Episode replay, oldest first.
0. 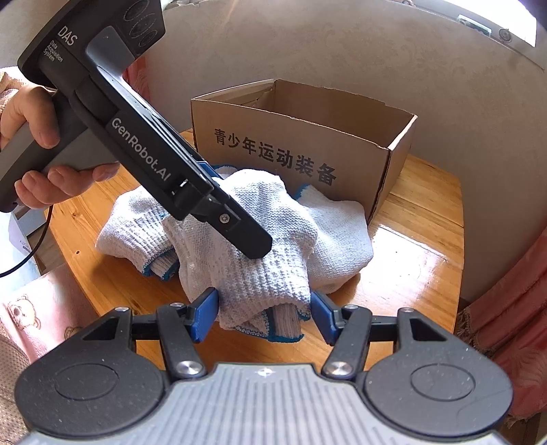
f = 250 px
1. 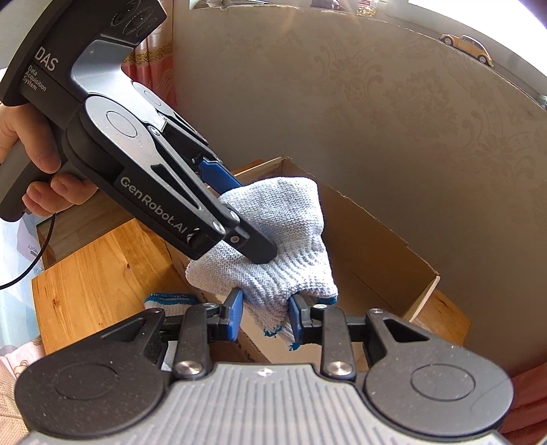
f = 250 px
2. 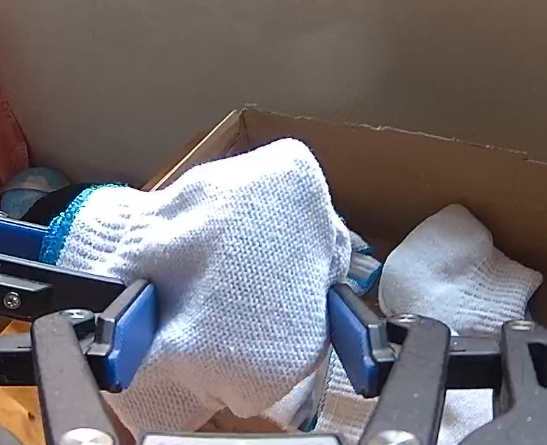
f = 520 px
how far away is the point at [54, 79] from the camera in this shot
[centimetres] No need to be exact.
96
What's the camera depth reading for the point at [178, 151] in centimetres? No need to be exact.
92
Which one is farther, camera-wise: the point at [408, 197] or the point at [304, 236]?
point at [408, 197]
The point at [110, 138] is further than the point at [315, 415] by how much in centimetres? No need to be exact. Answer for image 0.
4
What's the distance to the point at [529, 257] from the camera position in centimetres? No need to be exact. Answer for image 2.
35
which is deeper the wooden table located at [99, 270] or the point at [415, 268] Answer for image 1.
wooden table located at [99, 270]
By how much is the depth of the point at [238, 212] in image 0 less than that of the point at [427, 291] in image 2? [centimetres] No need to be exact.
21
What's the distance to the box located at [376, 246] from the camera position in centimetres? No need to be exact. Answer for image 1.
32
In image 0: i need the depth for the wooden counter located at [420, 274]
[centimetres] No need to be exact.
24
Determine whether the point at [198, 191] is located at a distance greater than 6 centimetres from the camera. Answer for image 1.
Yes.
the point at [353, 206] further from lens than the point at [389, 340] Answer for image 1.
Yes.
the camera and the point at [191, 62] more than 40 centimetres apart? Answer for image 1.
Yes.
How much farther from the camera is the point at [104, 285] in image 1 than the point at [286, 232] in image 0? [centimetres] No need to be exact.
19
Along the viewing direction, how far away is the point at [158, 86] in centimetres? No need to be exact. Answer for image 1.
91
